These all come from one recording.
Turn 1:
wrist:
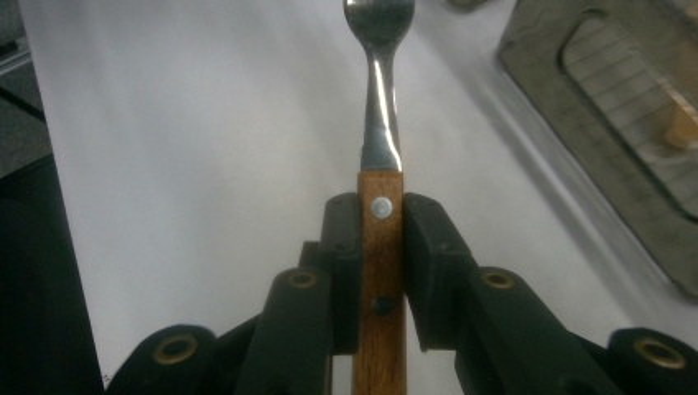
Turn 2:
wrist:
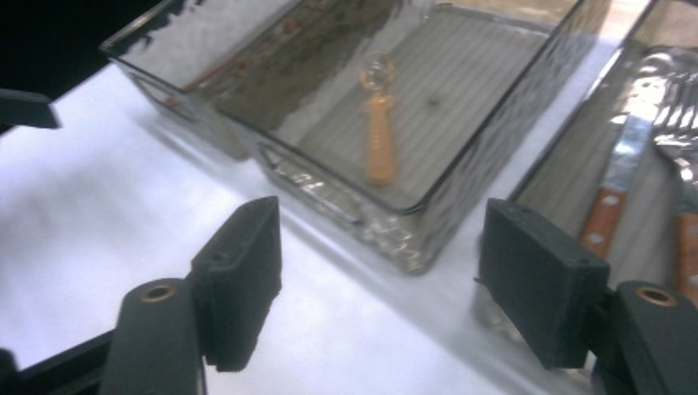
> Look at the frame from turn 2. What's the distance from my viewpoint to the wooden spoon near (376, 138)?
Around 263 millimeters.
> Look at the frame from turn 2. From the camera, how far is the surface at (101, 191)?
Maybe 325 millimeters.
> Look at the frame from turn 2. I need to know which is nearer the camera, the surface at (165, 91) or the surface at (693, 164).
That would be the surface at (693, 164).
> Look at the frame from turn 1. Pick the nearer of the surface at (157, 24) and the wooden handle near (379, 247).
The wooden handle near (379, 247) is in front.
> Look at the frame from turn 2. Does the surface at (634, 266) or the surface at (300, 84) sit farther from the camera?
The surface at (300, 84), by depth.
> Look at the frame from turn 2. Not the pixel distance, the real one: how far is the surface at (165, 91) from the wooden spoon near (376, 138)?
I get 163 millimeters.
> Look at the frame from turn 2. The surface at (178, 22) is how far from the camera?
Around 358 millimeters.
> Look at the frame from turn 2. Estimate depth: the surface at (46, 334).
Around 251 millimeters.
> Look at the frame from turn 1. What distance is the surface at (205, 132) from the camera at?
Depth: 192 millimeters.
